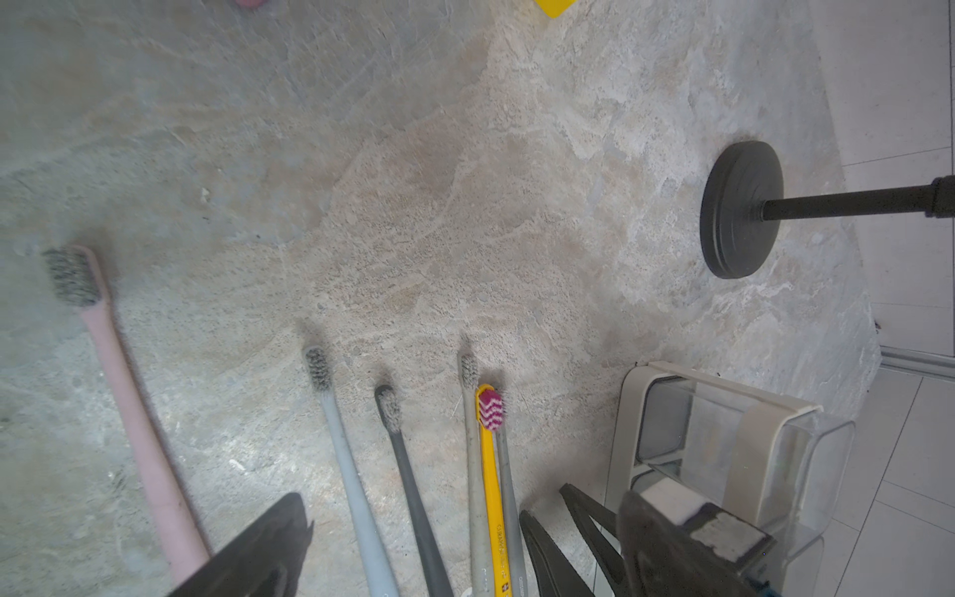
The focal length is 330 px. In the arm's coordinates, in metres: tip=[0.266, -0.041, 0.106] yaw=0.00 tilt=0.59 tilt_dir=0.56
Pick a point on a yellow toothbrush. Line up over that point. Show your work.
Yellow toothbrush: at (489, 399)
Spot straight below the gripper: (383, 396)
Offset right in the image ~ 0.061 m
Offset up in the image ~ -0.014 m
Image right, in the arm's axes = (cos(yaw), sin(yaw)) = (cos(0.00), sin(0.00)) = (1.000, 0.000)
Image up, in the arm's axes = (-sin(yaw), cos(yaw)) = (0.000, 1.000)
Move = offset right * image right + offset up * image up = 0.061 * (1.000, 0.000) + (-0.014) * (0.000, 1.000) = (0.061, -0.014) m
Target = tip + move = (0.266, -0.041) + (0.061, -0.014) = (0.327, -0.055) m
Length of the move = sqrt(0.061**2 + (-0.014)**2) = 0.063 m
Lined up before the move (within 0.02 m)? 0.063 >= 0.02, so no
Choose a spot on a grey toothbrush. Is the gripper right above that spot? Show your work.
Grey toothbrush: at (432, 564)
Spot straight below the gripper: (383, 396)
Offset right in the image ~ 0.027 m
Offset up in the image ~ -0.111 m
Image right, in the arm's axes = (cos(yaw), sin(yaw)) = (cos(0.00), sin(0.00)) = (1.000, 0.000)
Image up, in the arm's axes = (-sin(yaw), cos(yaw)) = (0.000, 1.000)
Move = offset right * image right + offset up * image up = 0.027 * (1.000, 0.000) + (-0.111) * (0.000, 1.000) = (0.027, -0.111) m
Target = tip + move = (0.266, -0.041) + (0.027, -0.111) = (0.293, -0.152) m
Length of the move = sqrt(0.027**2 + (-0.111)**2) = 0.114 m
Lined up (within 0.02 m)? 0.114 >= 0.02, so no
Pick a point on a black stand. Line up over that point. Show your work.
Black stand: at (744, 208)
Spot straight below the gripper: (383, 396)
Offset right in the image ~ 0.314 m
Offset up in the image ~ 0.099 m
Image right, in the arm's axes = (cos(yaw), sin(yaw)) = (cos(0.00), sin(0.00)) = (1.000, 0.000)
Image up, in the arm's axes = (-sin(yaw), cos(yaw)) = (0.000, 1.000)
Move = offset right * image right + offset up * image up = 0.314 * (1.000, 0.000) + 0.099 * (0.000, 1.000) = (0.314, 0.099) m
Target = tip + move = (0.266, -0.041) + (0.314, 0.099) = (0.580, 0.058) m
Length of the move = sqrt(0.314**2 + 0.099**2) = 0.329 m
Lined up before the move (within 0.02 m)? 0.329 >= 0.02, so no
